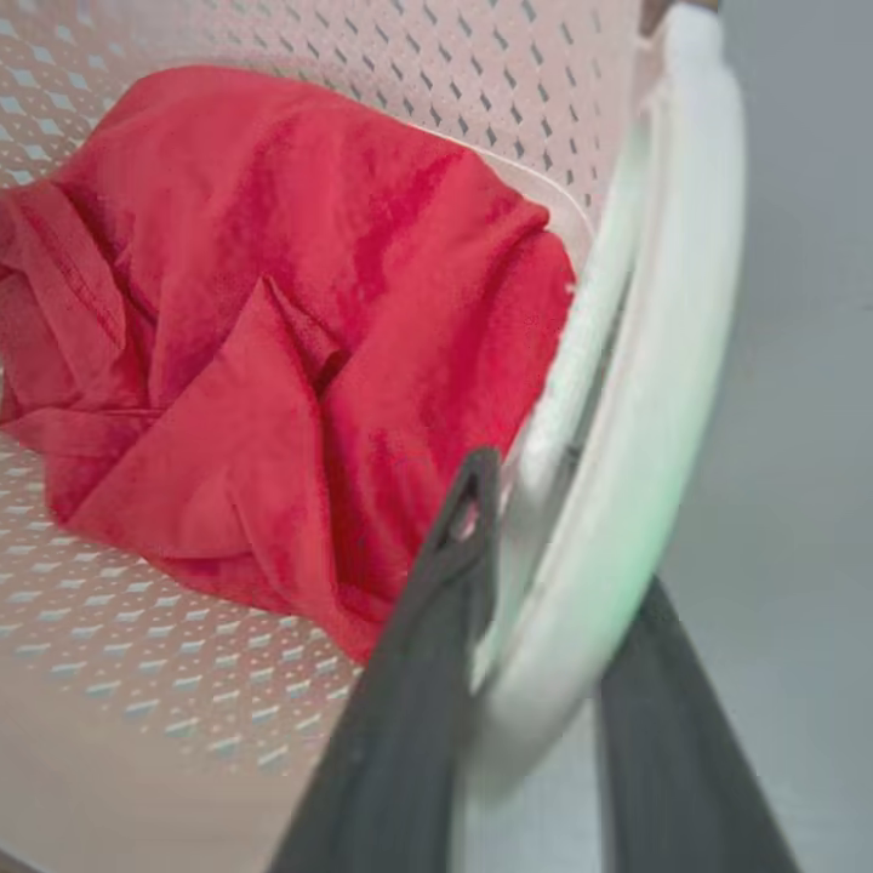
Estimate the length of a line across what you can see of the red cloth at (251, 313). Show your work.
Real size ≈ 17.8 cm
Edge pixels: (138, 552), (353, 102)
Apparent size = √((353 − 138)² + (552 − 102)²) = 499 px
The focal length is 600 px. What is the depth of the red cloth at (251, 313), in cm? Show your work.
Distance from the camera = focal length × real size ÷ apparent size = 600 × 17.8 ÷ 499 = 21.4 cm
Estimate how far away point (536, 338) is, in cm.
21.1
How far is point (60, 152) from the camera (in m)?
0.26
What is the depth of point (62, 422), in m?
0.23
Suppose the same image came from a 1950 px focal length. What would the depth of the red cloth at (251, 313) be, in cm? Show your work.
Distance from the camera = focal length × real size ÷ apparent size = 1950 × 17.8 ÷ 499 = 69.6 cm
